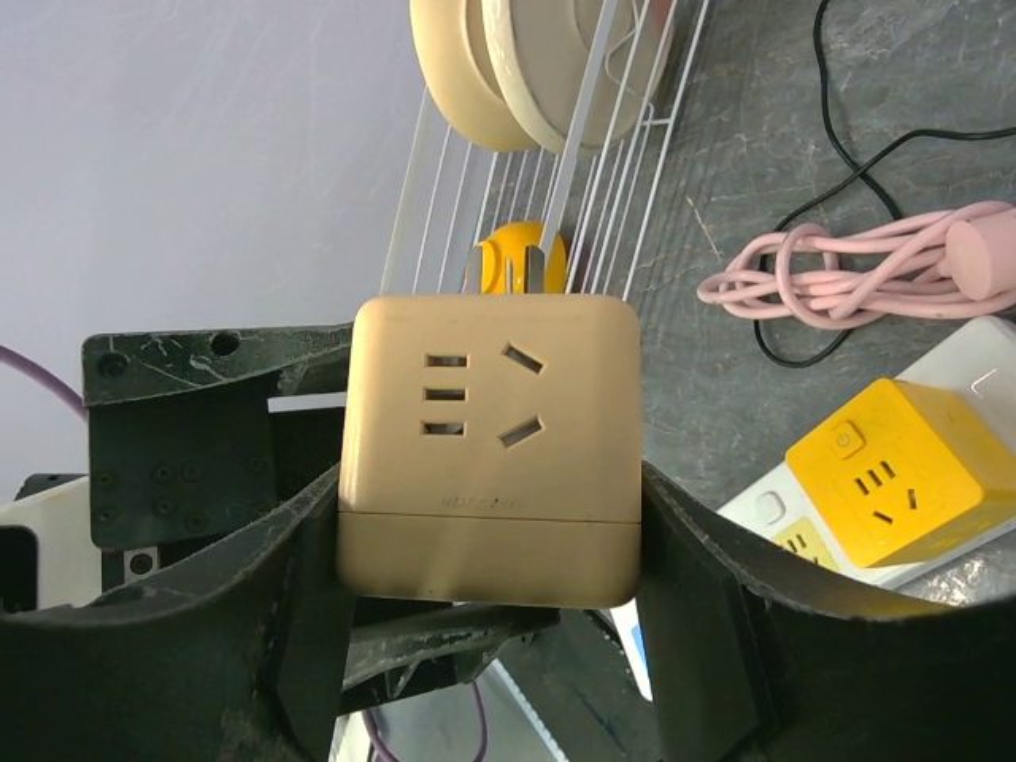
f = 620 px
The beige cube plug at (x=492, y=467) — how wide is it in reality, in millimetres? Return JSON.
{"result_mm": 56}

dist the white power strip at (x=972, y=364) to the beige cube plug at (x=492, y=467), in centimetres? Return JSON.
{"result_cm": 26.8}

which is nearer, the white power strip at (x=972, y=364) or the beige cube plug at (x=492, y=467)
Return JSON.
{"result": "beige cube plug"}

